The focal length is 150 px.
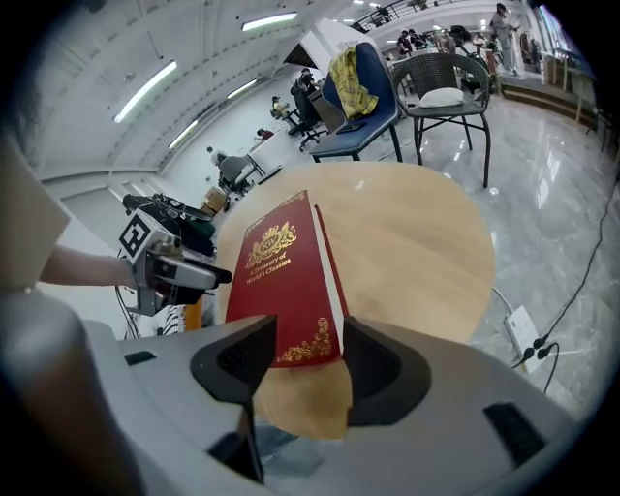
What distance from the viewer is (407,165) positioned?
0.758ft

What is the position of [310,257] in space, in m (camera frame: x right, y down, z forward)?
(0.000, 0.012, 0.139)

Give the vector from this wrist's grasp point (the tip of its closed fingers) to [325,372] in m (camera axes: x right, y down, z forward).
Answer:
(0.024, 0.083, 0.019)

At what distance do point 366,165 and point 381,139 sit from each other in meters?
1.594

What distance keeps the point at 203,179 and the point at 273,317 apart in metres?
6.056

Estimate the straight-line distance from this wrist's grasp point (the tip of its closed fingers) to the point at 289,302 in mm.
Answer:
26

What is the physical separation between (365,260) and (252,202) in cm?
59.8

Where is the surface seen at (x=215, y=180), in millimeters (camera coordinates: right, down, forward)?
(-3402, -2309, 4487)

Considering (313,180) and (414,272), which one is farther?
(313,180)

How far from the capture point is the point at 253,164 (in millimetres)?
1969

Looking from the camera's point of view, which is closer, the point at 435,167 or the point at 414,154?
the point at 435,167

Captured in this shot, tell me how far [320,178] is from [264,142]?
273.2cm

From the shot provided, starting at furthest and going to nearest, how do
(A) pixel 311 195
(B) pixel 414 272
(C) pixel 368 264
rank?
(A) pixel 311 195 > (C) pixel 368 264 > (B) pixel 414 272

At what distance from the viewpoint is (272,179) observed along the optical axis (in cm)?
67.3

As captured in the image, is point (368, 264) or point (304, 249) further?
point (368, 264)

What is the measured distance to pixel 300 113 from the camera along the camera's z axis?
2.084 m

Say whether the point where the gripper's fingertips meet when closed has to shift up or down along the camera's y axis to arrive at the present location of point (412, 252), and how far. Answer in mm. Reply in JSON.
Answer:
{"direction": "up", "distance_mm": 44}

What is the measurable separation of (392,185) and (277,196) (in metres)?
0.371

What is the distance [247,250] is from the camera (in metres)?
0.261

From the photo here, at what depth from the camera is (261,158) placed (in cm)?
237.5

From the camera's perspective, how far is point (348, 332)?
0.271ft

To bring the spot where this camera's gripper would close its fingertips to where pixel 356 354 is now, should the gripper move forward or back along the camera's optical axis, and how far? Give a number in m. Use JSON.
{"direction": "back", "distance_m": 0.036}

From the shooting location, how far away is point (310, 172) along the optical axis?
0.447 m

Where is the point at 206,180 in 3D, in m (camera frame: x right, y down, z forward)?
(-3.668, -2.280, 4.323)

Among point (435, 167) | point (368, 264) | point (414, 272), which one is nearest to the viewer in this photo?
point (414, 272)

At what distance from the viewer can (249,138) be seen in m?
4.404

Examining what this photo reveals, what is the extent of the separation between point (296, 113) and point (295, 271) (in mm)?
3166
